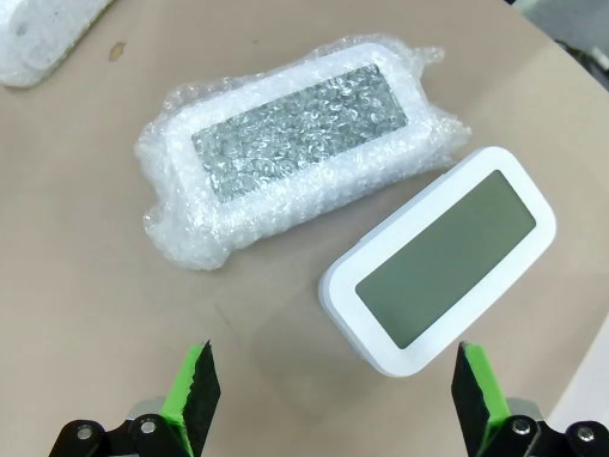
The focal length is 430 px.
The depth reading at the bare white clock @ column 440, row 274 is 21.4 cm.
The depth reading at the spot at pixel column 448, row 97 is 28.4 cm.
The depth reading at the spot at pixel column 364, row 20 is 28.9 cm.
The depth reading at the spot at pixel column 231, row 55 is 27.5 cm.
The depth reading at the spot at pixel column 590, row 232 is 27.9 cm.
